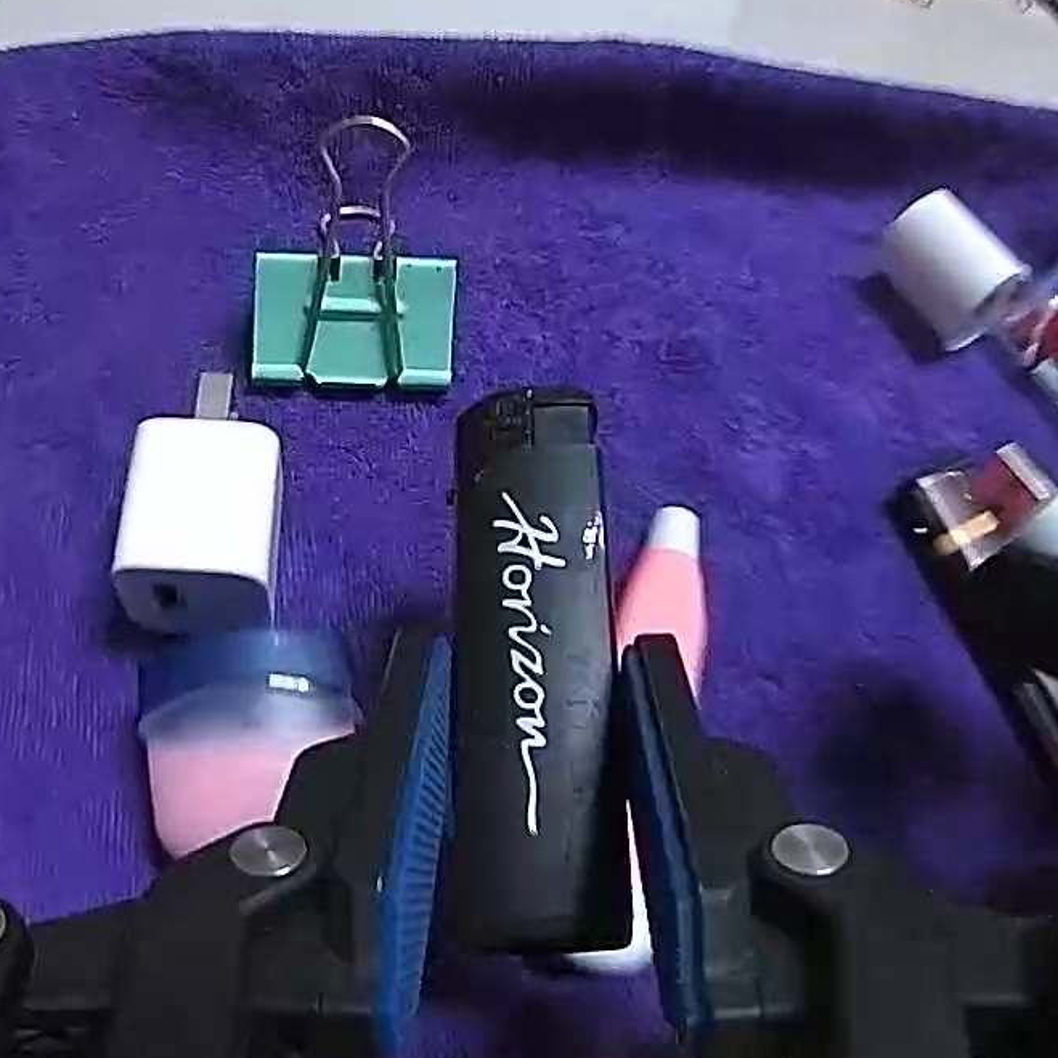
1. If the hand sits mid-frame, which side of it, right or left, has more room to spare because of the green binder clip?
Right.
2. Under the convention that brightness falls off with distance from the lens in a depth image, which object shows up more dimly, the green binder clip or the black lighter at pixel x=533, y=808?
The green binder clip.
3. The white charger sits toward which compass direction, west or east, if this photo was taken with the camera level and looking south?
East.
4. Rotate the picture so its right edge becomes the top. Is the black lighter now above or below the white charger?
Above.
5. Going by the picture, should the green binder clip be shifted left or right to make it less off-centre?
Right.
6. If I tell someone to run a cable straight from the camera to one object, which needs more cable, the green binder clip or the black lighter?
The green binder clip.
